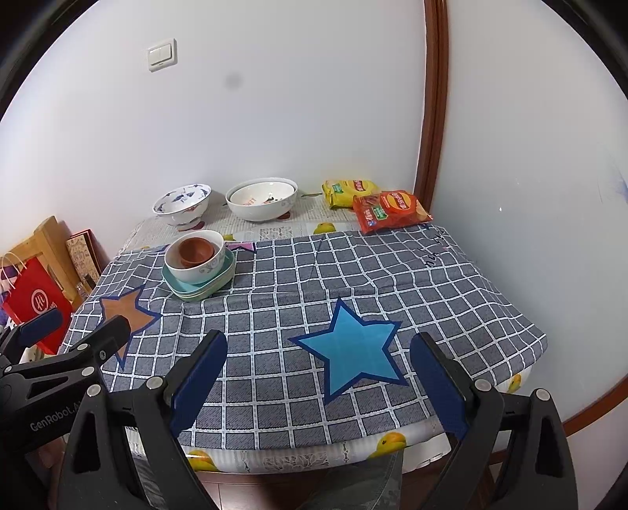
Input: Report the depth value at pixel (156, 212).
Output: 54.8 centimetres
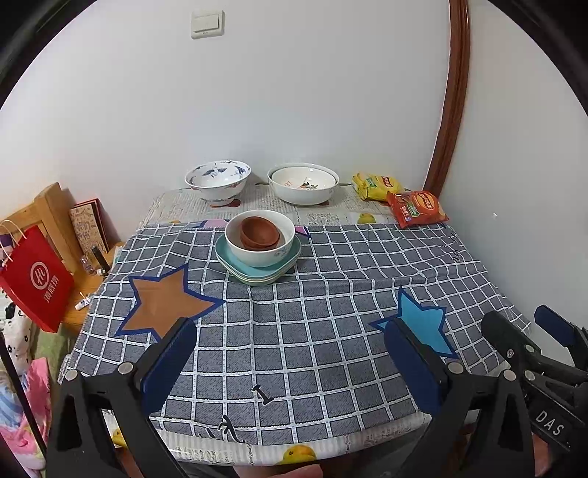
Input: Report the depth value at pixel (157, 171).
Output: 60.5 centimetres
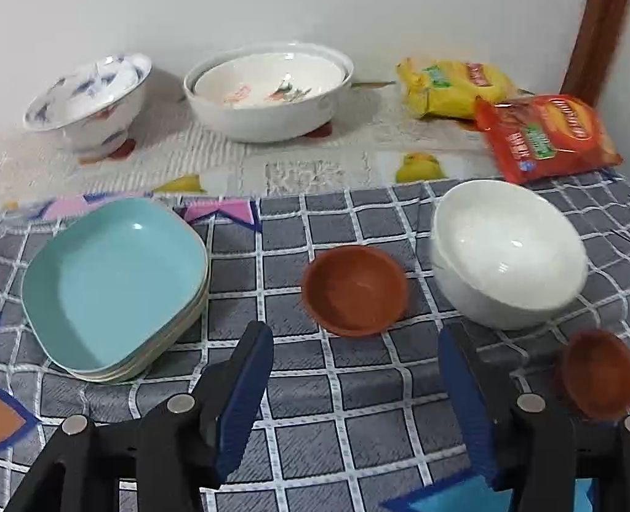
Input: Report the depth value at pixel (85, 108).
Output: 43.7 centimetres
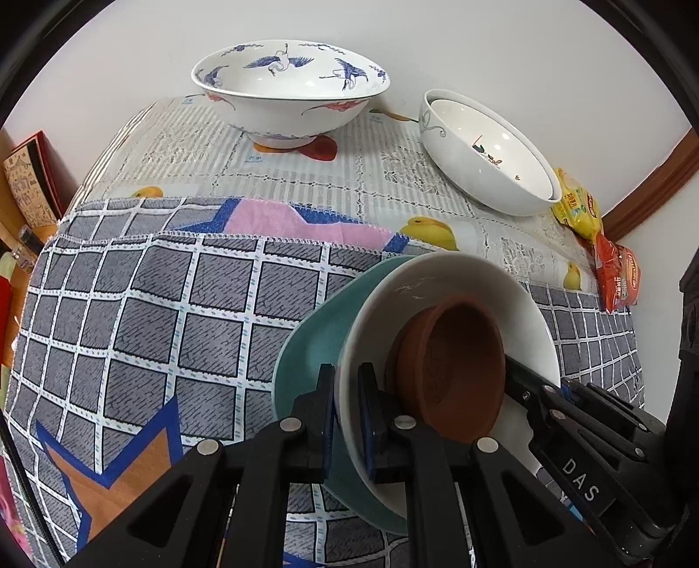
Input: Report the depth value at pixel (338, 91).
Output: 23.0 centimetres
